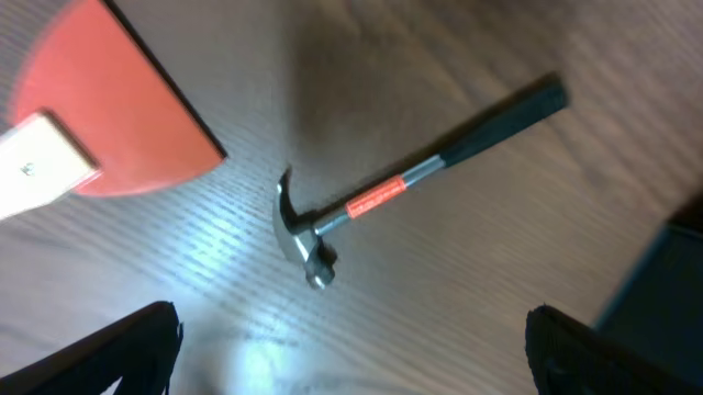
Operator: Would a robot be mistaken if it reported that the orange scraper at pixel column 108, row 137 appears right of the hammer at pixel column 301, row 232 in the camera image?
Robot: yes
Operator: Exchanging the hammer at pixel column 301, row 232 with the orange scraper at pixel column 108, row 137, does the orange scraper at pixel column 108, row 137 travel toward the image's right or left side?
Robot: right
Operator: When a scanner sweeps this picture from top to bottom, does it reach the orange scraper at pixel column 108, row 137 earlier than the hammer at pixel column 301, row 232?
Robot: yes
